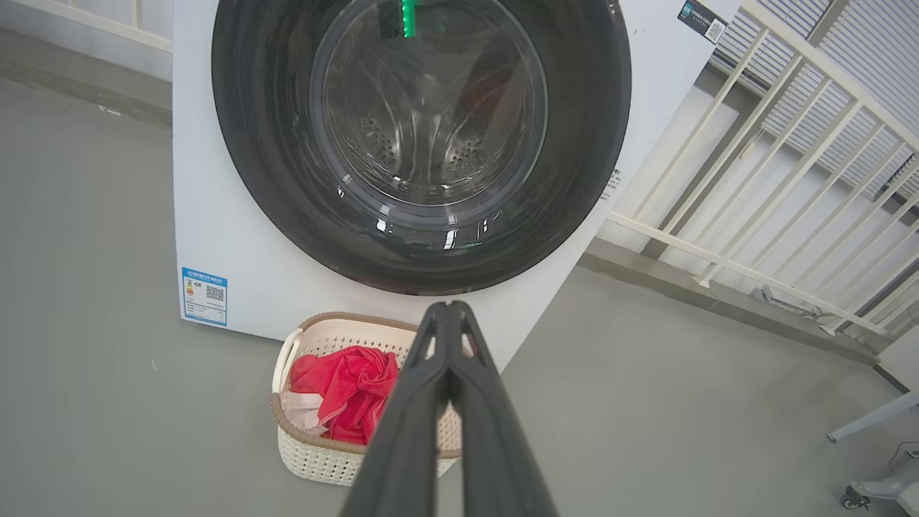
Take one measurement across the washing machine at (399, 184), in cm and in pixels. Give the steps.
Physical size ~ 63.9 cm
Opposite edges: (174, 184), (626, 184)
Size in pixels = 626 - 174 = 452 px
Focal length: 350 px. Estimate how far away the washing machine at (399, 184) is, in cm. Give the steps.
Distance from the camera = focal length * physical size / size in pixels = 350 * 63.9 / 452 = 49.5 cm
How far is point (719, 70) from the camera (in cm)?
132.6
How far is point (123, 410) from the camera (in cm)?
47.7
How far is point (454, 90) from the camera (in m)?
0.453
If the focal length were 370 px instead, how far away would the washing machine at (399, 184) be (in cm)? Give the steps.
Distance from the camera = focal length * physical size / size in pixels = 370 * 63.9 / 452 = 52.3 cm
